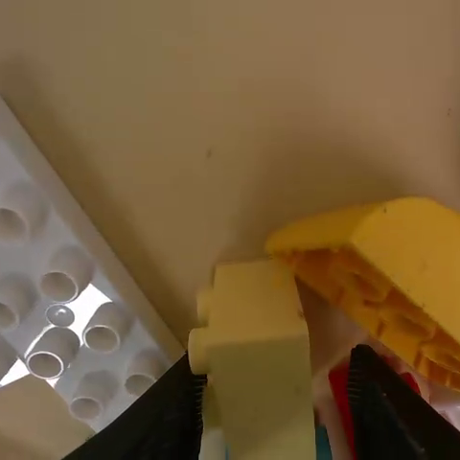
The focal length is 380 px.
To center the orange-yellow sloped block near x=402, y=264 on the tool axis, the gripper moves 2.2cm to the right and 3.8cm up.
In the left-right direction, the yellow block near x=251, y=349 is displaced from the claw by 0.5cm to the left.
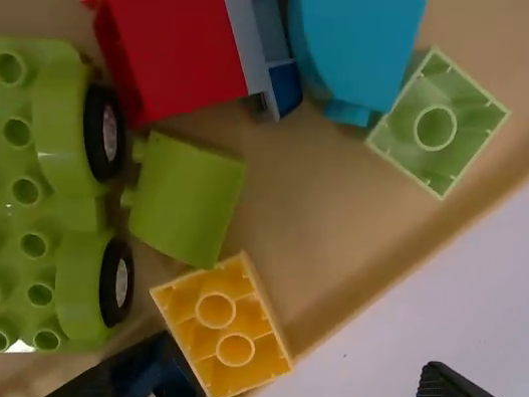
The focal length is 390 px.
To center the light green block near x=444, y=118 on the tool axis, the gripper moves 5.3cm to the right and 5.6cm up.
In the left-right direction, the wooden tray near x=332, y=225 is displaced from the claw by 2.5cm to the right.
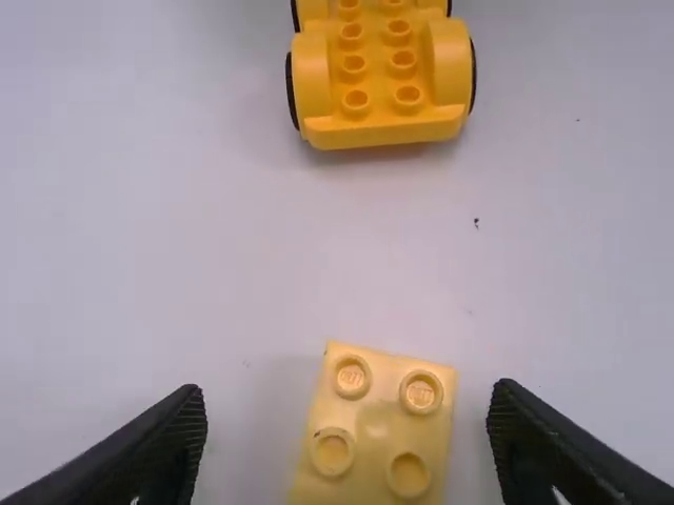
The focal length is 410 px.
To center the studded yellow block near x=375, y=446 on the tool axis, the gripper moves 0.6cm to the right and 0.6cm down.
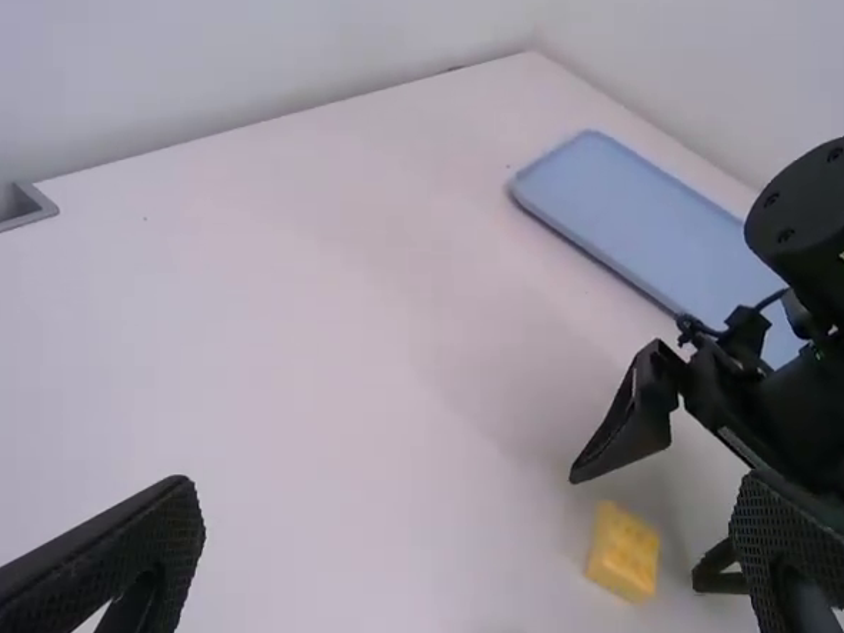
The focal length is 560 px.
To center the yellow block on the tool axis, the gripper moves 8.7cm to the right and 17.9cm down.
